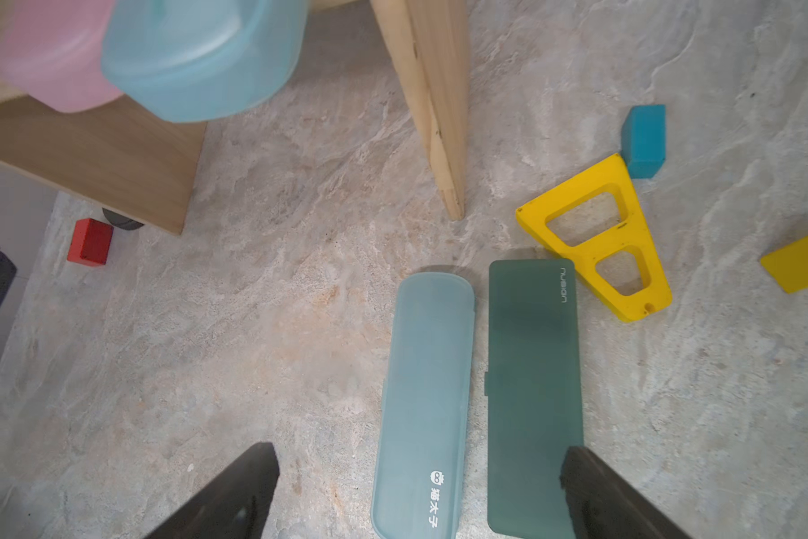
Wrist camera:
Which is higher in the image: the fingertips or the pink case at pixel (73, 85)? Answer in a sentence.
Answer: The pink case at pixel (73, 85) is higher in the image.
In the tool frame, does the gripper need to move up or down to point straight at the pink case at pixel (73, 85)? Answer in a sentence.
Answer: To aim directly at the pink case at pixel (73, 85), the end effector must shift, in its own frame, up.
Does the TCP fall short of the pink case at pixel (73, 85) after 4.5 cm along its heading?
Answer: Yes.
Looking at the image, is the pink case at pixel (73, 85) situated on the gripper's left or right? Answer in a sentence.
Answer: To center on the pink case at pixel (73, 85), the arm must translate left.
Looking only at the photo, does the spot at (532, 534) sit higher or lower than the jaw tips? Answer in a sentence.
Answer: In the photo, the spot at (532, 534) appears lower than the jaw tips.
